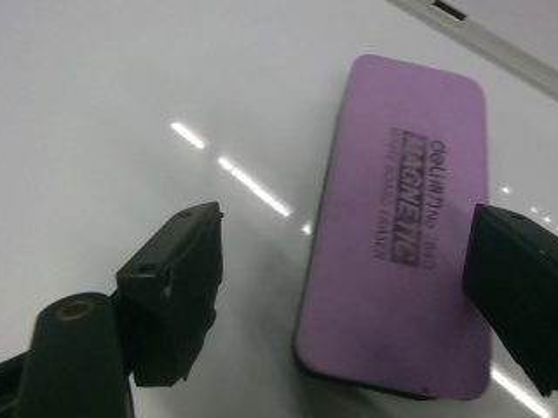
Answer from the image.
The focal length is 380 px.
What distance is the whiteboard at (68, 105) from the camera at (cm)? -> Roughly 15.4 cm from the viewpoint.
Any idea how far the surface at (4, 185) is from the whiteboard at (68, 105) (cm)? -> Close to 3.8 cm.
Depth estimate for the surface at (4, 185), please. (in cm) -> The surface at (4, 185) sits about 13.9 cm away.
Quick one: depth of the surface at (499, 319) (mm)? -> 79 mm, roughly.
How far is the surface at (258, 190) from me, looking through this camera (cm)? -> Close to 14.2 cm.
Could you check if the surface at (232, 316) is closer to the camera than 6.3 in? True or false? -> true
